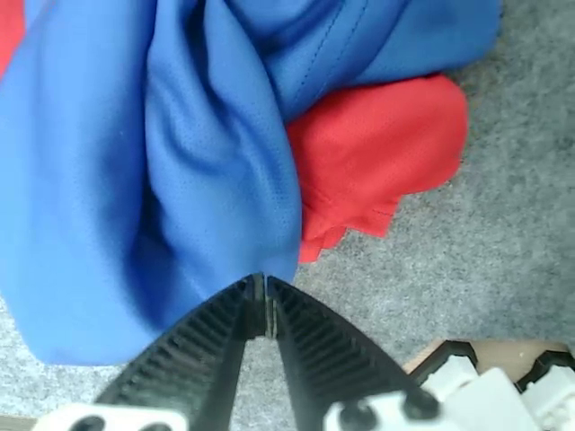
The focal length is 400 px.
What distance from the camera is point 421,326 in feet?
0.687

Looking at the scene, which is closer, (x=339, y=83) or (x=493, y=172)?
(x=339, y=83)

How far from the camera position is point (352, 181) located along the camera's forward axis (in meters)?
0.145

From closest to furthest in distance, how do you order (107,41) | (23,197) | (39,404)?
(107,41) → (23,197) → (39,404)

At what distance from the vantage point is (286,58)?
129mm

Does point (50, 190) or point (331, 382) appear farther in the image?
point (50, 190)

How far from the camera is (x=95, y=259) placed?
0.116 meters

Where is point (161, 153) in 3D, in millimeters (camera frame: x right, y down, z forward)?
(-37, -19, 119)

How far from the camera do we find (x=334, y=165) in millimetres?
145

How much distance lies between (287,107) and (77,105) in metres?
0.060

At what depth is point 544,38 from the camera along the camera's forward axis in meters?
0.163

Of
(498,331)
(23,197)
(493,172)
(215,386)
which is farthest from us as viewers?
(498,331)

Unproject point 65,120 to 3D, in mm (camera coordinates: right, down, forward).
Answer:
(-59, -25, 108)

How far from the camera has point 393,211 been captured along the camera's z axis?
0.608ft

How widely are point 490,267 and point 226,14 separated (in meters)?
0.166

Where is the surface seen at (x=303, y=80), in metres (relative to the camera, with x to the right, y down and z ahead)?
(0.005, -0.043, 0.129)

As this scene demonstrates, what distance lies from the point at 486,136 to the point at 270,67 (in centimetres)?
10.5

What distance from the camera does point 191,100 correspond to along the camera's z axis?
115 millimetres

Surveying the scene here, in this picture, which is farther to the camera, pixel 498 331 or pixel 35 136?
pixel 498 331

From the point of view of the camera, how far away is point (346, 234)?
0.196 m

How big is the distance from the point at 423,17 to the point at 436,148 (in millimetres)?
42

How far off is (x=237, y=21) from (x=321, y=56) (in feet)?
0.092

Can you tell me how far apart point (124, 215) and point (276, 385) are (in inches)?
6.10
